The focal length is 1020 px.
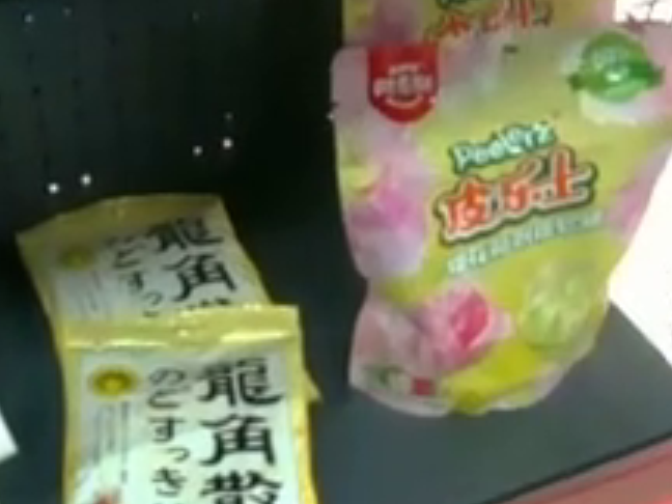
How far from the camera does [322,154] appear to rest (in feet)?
2.290

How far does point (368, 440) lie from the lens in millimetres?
546

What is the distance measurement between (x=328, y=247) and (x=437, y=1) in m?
0.158

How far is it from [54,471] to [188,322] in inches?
4.56

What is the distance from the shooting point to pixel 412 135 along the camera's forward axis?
0.483 m

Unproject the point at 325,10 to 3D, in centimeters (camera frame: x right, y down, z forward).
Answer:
(-1.0, -14.3, 63.2)

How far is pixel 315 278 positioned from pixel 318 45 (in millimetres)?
145

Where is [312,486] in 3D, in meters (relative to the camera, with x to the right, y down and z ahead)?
(-0.013, 0.114, 0.488)

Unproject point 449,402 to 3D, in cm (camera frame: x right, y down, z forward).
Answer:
(5.9, 8.2, 55.4)

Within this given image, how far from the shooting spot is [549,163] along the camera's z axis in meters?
0.501

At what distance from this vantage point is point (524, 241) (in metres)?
0.518

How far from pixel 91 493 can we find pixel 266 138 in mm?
284

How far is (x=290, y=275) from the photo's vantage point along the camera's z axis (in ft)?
2.053

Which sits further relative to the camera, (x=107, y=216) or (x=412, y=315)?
(x=107, y=216)

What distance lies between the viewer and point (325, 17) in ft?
2.085

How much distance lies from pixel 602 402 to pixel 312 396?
16.1cm

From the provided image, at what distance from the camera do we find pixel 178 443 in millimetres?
500

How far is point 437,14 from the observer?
1.967ft

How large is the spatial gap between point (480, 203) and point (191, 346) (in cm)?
17.3
